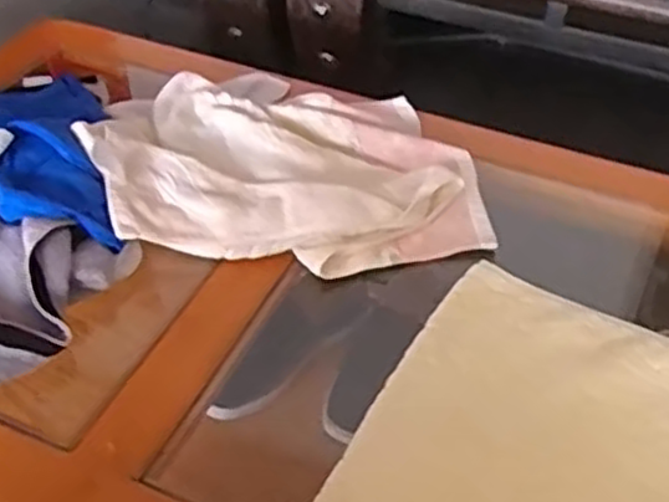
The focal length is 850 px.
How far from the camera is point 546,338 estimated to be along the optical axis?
649mm

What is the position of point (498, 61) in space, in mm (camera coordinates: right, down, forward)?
(273, -319, 1422)

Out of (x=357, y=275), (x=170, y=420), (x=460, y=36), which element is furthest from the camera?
(x=460, y=36)

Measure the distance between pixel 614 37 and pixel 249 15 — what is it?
1.898 feet

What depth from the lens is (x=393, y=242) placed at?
2.392ft

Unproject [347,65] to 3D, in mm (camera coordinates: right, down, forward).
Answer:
(22, -330, 1495)

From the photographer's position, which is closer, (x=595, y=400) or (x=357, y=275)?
(x=595, y=400)

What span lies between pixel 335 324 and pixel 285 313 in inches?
2.48

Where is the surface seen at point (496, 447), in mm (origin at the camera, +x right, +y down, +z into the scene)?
(111, 135, 589)

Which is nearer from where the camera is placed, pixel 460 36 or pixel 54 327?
pixel 54 327

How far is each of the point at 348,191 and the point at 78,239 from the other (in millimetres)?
227

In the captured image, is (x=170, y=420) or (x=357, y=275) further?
(x=357, y=275)

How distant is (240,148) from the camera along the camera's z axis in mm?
791

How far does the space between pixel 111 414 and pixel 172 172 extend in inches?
9.28

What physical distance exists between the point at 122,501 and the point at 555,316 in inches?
13.64

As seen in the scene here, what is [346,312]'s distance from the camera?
1037 mm

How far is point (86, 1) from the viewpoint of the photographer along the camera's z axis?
1.856 metres

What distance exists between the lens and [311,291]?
3.364ft

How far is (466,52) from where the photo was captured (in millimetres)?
1432

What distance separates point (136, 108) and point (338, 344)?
386 mm

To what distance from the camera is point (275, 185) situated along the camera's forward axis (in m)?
0.740

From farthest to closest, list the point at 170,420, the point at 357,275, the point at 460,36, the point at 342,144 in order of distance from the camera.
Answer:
1. the point at 460,36
2. the point at 342,144
3. the point at 357,275
4. the point at 170,420

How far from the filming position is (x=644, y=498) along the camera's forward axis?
0.567 m
